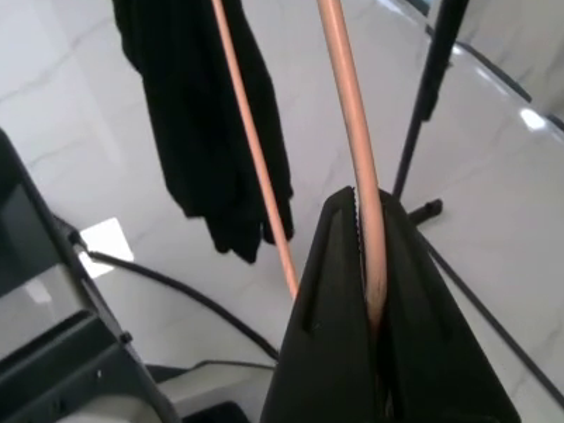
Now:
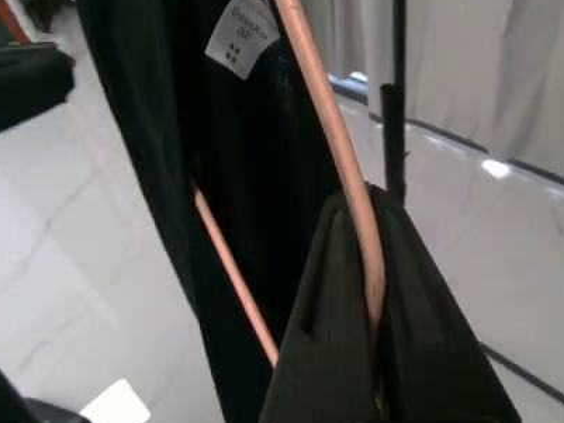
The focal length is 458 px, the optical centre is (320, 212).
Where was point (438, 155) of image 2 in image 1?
[480, 88]
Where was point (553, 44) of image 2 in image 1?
out of view
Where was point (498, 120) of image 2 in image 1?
[553, 70]
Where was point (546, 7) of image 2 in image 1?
out of view
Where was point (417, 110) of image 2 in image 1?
[474, 36]
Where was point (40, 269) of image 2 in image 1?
[60, 84]
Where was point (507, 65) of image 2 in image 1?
out of view
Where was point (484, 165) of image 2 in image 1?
[522, 113]
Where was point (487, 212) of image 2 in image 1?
[507, 160]
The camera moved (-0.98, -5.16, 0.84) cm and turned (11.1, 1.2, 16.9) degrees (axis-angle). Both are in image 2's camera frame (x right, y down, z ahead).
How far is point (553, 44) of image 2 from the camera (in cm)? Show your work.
Match in image 1: out of view, so can't triangulate
Estimated depth ≈ 141.6 cm
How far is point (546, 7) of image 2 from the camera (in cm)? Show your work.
Match in image 1: out of view, so can't triangulate
Estimated depth ≈ 135.1 cm
